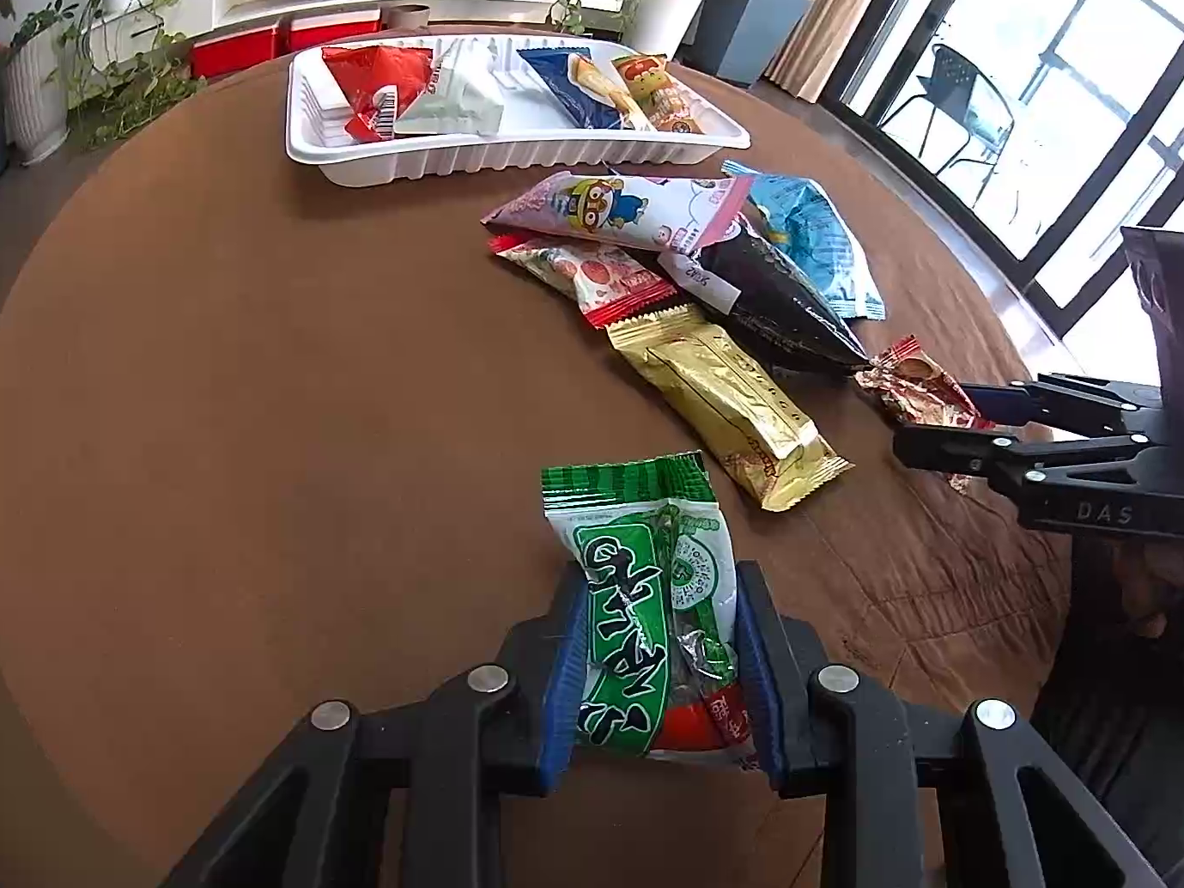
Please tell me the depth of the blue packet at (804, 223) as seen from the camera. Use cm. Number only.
27.1

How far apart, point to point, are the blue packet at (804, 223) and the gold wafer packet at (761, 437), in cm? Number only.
15.2

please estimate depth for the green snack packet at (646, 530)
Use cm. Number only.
10.8

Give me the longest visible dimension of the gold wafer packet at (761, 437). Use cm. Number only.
9.8

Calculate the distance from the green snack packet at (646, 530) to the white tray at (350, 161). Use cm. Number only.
23.4

